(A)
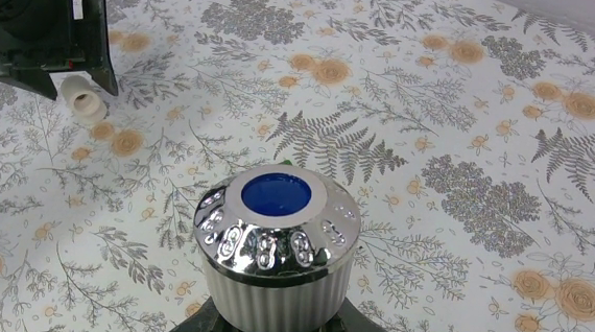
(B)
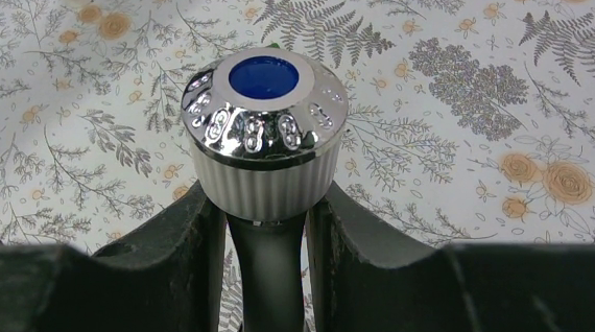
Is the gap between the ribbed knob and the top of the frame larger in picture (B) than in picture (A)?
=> no
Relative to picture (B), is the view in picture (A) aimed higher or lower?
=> higher
